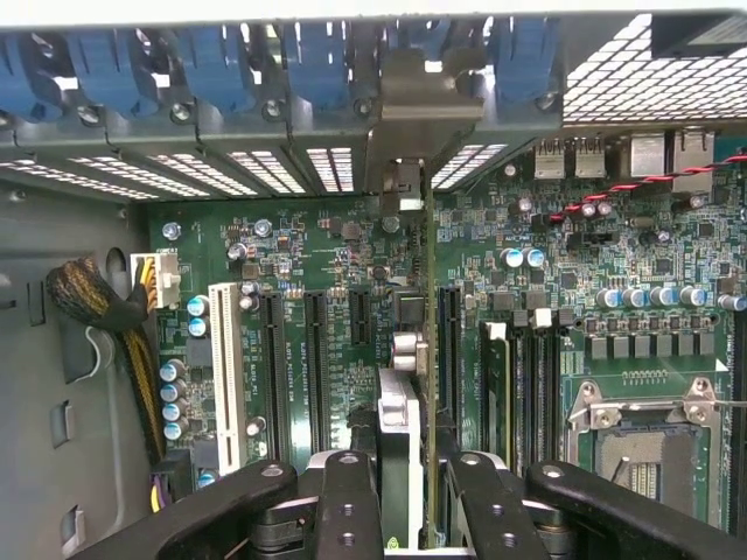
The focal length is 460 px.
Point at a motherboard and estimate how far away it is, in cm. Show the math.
Position in the image: (587, 323)
Opposite edges: (173, 306), (734, 348)
Span in pixels = √((734 - 173)² + (348 - 306)²) = 563 px
True span ≈ 26.8 cm
Depth = focal length · true span / span in pixels = 460 · 26.8 / 563 = 21.9 cm
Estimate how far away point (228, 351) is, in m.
0.203
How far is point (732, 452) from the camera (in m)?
0.225
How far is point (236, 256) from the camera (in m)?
0.203
